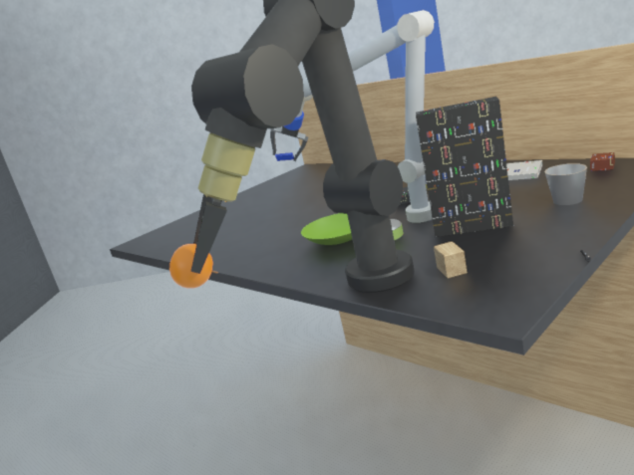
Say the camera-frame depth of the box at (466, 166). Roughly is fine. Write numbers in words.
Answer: Four feet.
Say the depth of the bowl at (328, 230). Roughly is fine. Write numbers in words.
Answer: Five feet.
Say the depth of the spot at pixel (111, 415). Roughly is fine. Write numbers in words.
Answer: Nine feet.
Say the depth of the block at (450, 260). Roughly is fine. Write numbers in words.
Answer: Four feet.
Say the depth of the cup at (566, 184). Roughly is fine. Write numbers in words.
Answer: Four feet.
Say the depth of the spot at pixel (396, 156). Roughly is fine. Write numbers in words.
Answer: Seven feet.
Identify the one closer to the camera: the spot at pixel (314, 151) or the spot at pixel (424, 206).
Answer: The spot at pixel (424, 206).
